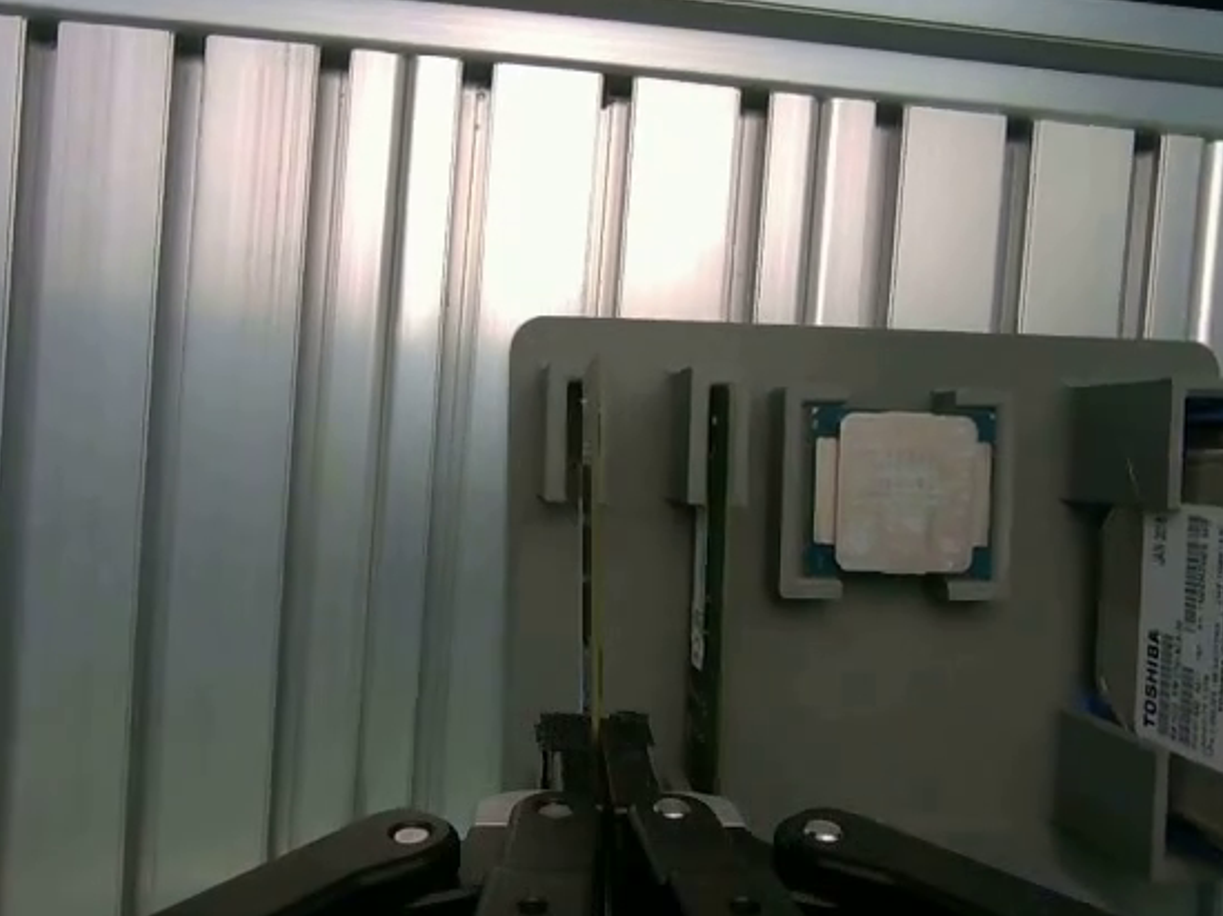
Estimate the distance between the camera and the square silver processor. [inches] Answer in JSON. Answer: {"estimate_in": 9.2}
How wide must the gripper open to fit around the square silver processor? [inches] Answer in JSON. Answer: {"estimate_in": 1.9}
